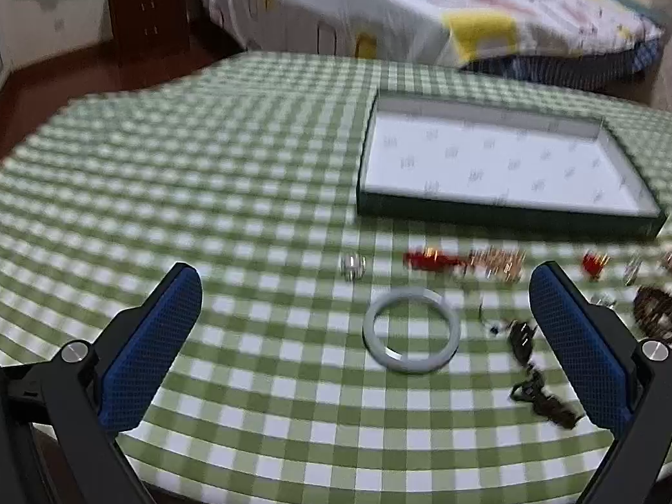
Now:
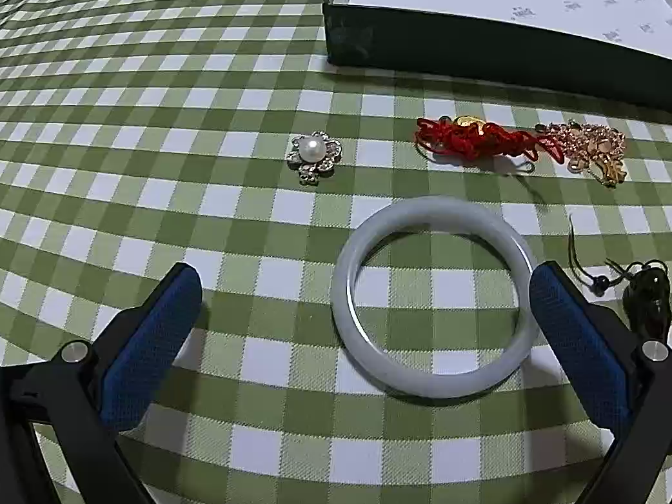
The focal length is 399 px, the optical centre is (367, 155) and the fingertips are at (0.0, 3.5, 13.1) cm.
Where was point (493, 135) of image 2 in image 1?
[442, 259]
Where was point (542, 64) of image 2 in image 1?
[476, 216]
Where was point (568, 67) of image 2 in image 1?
[497, 216]
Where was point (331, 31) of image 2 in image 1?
[359, 199]
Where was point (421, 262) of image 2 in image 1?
[403, 317]
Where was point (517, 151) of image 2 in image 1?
[455, 266]
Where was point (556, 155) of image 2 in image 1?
[478, 267]
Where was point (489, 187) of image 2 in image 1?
[439, 282]
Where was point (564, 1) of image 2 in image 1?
[509, 162]
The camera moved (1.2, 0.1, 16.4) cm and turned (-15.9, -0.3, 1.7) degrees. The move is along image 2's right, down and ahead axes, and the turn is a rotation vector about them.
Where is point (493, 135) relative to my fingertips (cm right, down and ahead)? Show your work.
Same point in image 1: (442, 259)
Lens distortion: small
Corrected for the turn = (442, 259) rotated by (15.9, 0.3, -1.7) degrees = (443, 144)
Parallax in x = 443 − 493 = -50 px
Pixels from centre = 443 − 367 = 76 px
Depth = (focal length × move right − pixels from centre × move ahead) ÷ parallax = (399 × 1.2 − 76 × 16.4) ÷ (-50) = (478.8 − 1246.4) ÷ (-50) = -767.6 ÷ (-50) = 15.4 cm
Right of the camera = (x − centre x) × depth ÷ focal length = (493 − 367) × 15.4 ÷ 399 = 4.9 cm
Down from the camera = (y − centre y) × depth ÷ focal length = (135 − 155) × 15.4 ÷ 399 = -0.8 cm
From the fingertips = (right, down, depth) − fingertips = (4.9, -0.8, 15.4) − (0.0, 3.5, 13.1) = (4.9, -4.3, 2.3) cm
If I closed now, would that point be between the fingertips? no
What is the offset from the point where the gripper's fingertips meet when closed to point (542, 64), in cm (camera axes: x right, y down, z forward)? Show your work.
Same point in image 1: (476, 216)
Lens distortion: too large to triangulate
Estimated depth ≈ 18.2 cm
Right of the camera ≈ 8.7 cm
Down from the camera ≈ -4.6 cm
From the fingertips = (right, down, depth) − fingertips = (8.7, -4.6, 18.2) − (0.0, 3.5, 13.1) = (8.7, -8.1, 5.1) cm
If I closed now, would that point be between the fingertips? no
